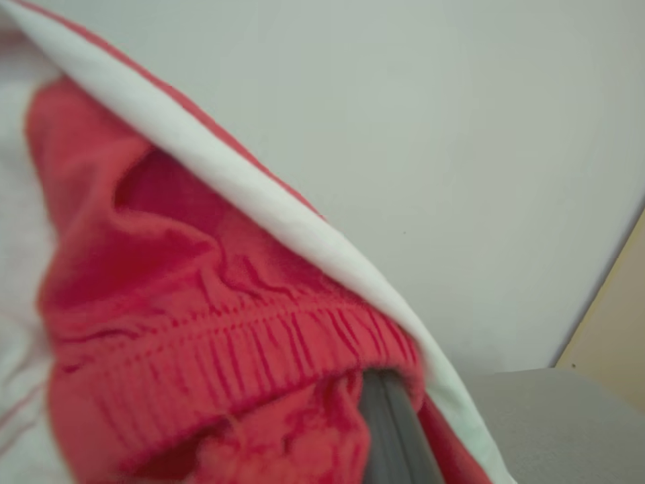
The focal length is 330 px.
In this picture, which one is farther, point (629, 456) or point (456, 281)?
point (456, 281)

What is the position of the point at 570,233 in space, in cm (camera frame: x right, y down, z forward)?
(62.2, -2.3, 77.9)

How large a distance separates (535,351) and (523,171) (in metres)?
0.548

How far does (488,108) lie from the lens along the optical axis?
2.054ft

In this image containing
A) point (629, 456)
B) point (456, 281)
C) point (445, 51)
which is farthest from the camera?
point (456, 281)

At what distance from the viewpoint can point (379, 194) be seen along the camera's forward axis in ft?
2.047

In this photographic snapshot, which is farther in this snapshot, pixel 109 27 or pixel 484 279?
pixel 484 279

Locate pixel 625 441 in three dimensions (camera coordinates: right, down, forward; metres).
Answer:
(0.449, 0.295, 0.417)

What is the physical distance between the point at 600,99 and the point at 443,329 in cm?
61.3

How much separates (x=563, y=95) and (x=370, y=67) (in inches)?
16.90

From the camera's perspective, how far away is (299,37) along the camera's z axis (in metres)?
0.511

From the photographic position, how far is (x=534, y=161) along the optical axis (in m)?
0.689

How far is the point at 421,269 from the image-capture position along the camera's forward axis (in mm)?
701

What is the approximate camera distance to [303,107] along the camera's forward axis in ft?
1.782

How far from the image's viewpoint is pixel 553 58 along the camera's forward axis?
625mm

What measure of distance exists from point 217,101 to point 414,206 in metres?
0.391

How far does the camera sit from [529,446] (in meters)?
0.379

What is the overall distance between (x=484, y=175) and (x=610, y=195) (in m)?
0.404

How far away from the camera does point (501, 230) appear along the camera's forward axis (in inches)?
28.42

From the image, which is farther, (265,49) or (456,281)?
(456,281)

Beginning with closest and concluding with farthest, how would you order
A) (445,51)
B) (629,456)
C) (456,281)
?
(629,456) < (445,51) < (456,281)

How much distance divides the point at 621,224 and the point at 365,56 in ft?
2.669

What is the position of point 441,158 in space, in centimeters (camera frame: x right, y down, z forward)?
(23.0, -16.2, 63.4)
